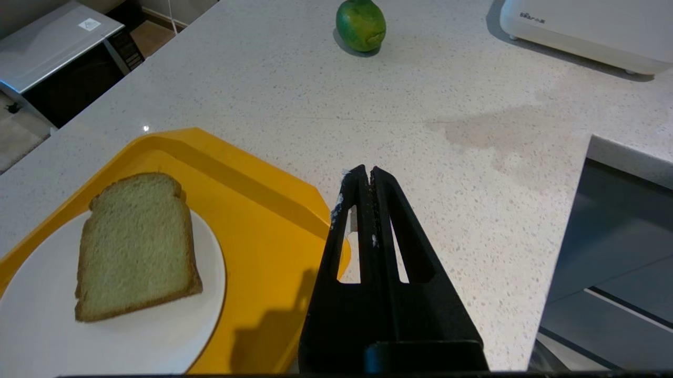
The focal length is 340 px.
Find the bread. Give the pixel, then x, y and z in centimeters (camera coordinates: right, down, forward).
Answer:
(133, 244), at (-19.7, 5.2, 32.9)

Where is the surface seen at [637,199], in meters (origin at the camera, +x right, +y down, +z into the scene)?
(0.440, 0.012, 0.484)

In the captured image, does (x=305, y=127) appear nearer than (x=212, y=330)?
No

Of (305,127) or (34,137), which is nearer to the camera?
(305,127)

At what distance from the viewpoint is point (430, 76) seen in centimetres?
48.4

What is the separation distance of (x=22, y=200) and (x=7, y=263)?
0.305 ft

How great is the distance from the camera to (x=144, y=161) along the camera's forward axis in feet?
1.35

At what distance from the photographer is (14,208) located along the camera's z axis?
38.5cm

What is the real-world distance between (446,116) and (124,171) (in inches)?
16.09

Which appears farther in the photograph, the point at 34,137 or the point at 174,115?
the point at 34,137

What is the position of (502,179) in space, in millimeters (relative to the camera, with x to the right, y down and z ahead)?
(197, -14, 396)

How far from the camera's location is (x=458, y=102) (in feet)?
1.50

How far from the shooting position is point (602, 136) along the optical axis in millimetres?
426

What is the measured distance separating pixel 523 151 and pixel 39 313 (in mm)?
547

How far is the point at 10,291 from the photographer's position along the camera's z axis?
12.45 inches

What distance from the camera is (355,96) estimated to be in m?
0.47

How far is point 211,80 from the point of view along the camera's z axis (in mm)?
485

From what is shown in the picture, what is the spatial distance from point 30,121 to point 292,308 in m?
1.97
